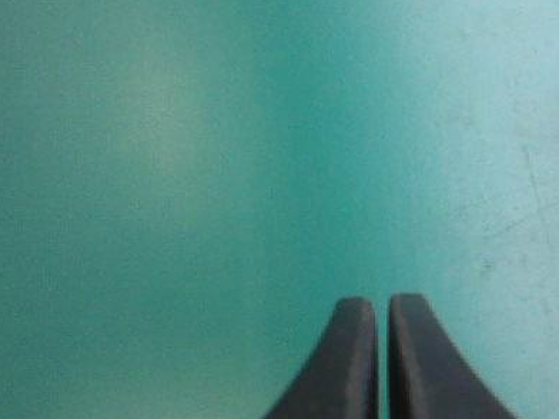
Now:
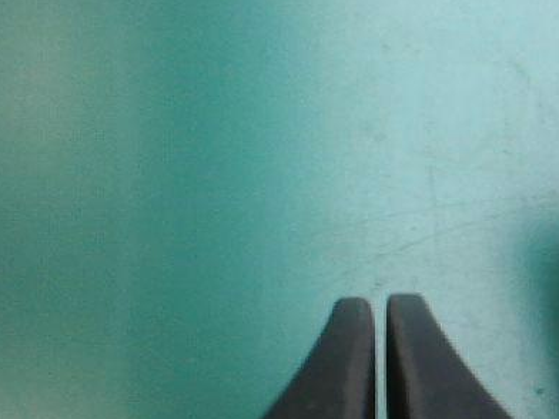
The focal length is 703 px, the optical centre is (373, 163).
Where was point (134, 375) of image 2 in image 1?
[271, 371]
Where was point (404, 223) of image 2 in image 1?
[505, 202]
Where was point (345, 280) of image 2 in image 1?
[455, 265]
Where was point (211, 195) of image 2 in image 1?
[318, 199]
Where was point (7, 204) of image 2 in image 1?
[143, 228]
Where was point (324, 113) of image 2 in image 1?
[413, 107]
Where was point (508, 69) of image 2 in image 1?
out of view
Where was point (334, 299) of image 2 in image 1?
[446, 284]
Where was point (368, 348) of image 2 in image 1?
on the gripper
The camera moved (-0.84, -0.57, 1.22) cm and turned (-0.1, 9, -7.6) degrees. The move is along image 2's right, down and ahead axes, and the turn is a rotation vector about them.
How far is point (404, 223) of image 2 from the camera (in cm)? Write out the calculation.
Same point in image 1: (505, 202)
Lens distortion: small
Without the rotation = (505, 202) rotated by (0.1, -9, 7.6) degrees = (387, 210)
Disparity in x = 387 − 404 = -17 px
Pixels from centre = 387 − 373 = 14 px
Depth = (focal length × move right − pixels from centre × move ahead) ÷ disparity = (703 × (-0.84) − 14 × 1.22) ÷ (-17) = (-590.52 − 17.08) ÷ (-17) = -607.6 ÷ (-17) = 35.7 cm
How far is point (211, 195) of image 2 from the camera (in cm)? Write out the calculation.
Same point in image 1: (318, 199)
Lens distortion: small
Without the rotation = (318, 199) rotated by (0.1, -9, 7.6) degrees = (201, 183)
Disparity in y = 183 − 195 = -12 px
Pixels from centre = 183 − 163 = 20 px
Depth = (focal length × move down − pixels from centre × move ahead) ÷ disparity = (703 × (-0.57) − 20 × 1.22) ÷ (-12) = (-400.71 − 24.4) ÷ (-12) = -425.11 ÷ (-12) = 35.4 cm
